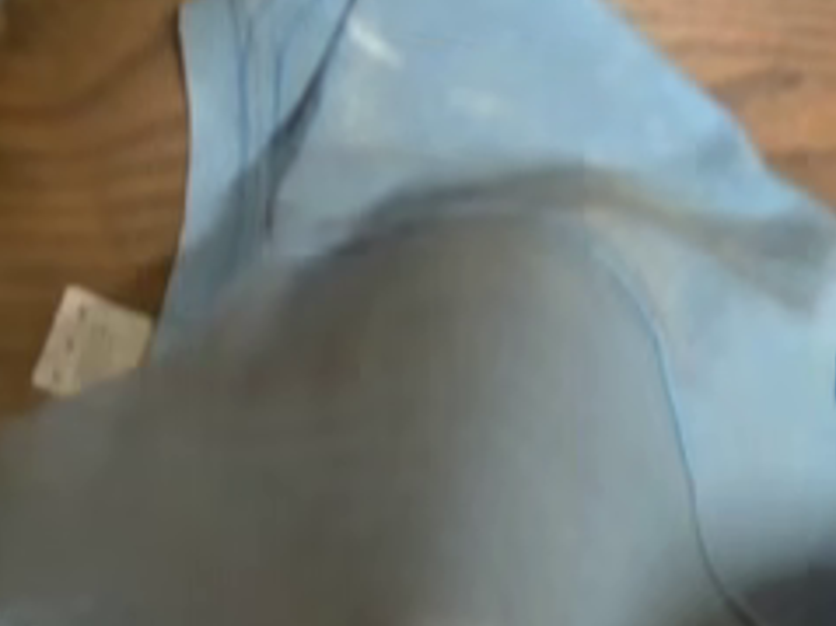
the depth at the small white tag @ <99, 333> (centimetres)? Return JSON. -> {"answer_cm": 28.0}
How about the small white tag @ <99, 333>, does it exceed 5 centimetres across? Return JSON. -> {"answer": false}
